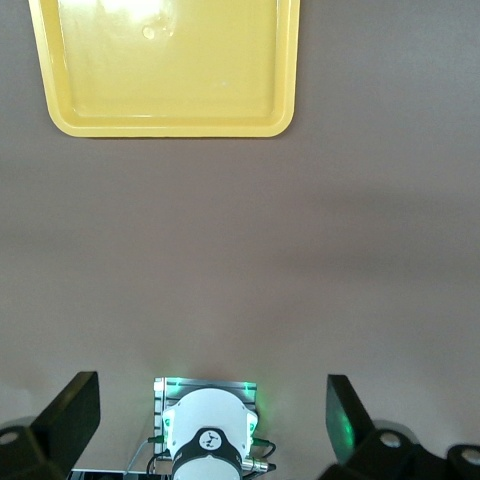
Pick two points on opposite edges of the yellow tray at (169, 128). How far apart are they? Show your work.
Actual size: about 33.6 cm
Edge pixels: (40, 69), (296, 69)
Size in pixels = 296 - 40 = 256 px
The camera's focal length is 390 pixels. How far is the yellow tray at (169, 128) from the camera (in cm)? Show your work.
Depth = focal length * actual size / size in pixels = 390 * 33.6 / 256 = 51.2 cm
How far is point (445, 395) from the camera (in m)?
0.777
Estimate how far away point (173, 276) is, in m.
0.655
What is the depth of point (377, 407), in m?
0.785
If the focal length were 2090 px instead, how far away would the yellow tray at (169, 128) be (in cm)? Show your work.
Depth = focal length * actual size / size in pixels = 2090 * 33.6 / 256 = 274.3 cm
